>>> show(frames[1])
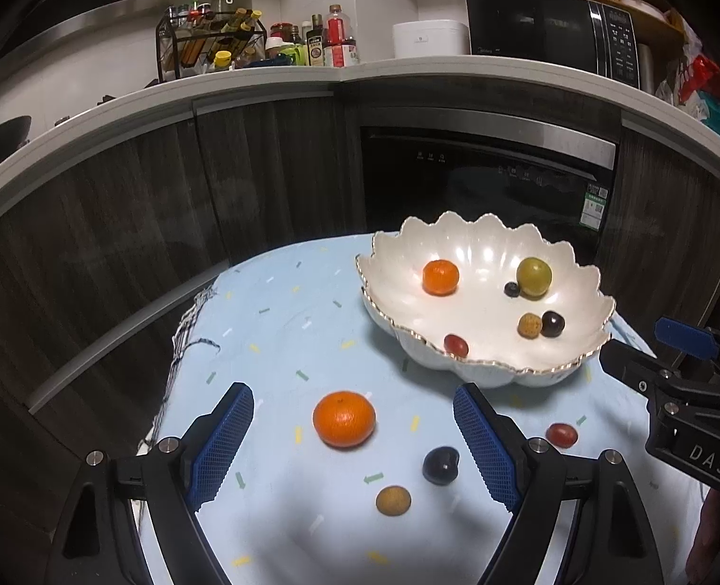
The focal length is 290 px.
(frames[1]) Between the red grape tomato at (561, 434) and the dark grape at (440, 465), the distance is 11 centimeters.
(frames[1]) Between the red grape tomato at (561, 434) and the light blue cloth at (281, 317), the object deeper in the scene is the light blue cloth.
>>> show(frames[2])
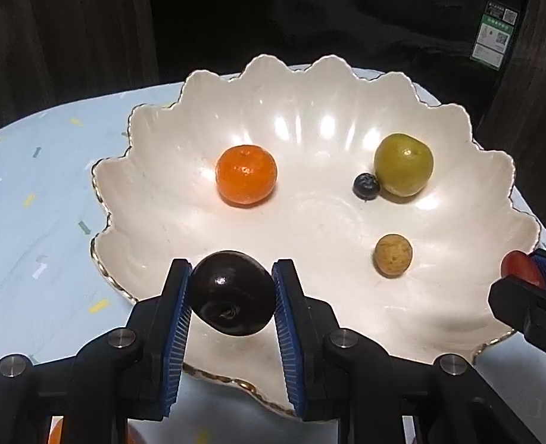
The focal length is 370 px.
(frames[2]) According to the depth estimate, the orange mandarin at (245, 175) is 25 centimeters from the camera.
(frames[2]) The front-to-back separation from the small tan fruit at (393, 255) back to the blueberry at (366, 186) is 5 centimeters.
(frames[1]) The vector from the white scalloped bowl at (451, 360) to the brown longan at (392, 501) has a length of 11 centimeters.
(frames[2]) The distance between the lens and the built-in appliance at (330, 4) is 43 centimeters.
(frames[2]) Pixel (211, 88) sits 28 centimeters from the camera.
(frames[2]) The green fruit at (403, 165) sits 26 centimeters from the camera.
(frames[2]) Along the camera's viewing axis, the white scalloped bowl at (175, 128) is 26 centimeters out.
